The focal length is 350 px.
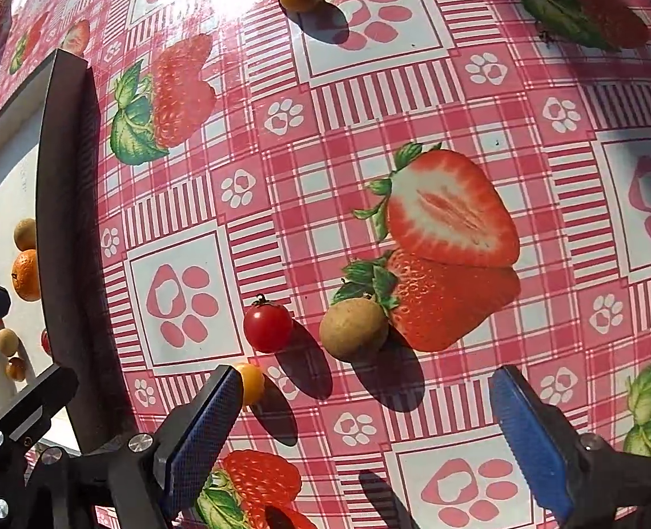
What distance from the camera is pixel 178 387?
0.175m

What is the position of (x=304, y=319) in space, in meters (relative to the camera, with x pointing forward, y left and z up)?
(0.154, 0.009, -0.024)

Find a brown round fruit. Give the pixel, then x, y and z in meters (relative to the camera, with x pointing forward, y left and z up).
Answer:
(353, 335), at (0.129, -0.010, -0.026)

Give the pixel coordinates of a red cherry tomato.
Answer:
(268,327)

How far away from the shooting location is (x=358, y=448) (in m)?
0.149

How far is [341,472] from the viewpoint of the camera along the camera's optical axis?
0.152m

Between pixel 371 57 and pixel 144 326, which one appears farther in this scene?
pixel 144 326

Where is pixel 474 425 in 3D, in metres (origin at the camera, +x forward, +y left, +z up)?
(0.135, -0.065, -0.072)

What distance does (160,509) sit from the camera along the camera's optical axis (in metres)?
0.053

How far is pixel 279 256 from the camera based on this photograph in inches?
6.16

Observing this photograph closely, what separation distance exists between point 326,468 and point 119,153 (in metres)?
0.215

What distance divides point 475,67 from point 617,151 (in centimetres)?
7.8

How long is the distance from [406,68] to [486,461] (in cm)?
18.7

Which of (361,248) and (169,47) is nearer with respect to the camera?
(361,248)

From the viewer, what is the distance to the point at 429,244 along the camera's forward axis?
140mm

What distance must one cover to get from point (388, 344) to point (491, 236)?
6.3 cm

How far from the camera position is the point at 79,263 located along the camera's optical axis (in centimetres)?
19.6

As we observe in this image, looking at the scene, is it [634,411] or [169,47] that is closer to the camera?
[634,411]

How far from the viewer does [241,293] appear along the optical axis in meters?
0.162

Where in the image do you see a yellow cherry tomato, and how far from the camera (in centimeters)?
[251, 383], 15.1 centimeters
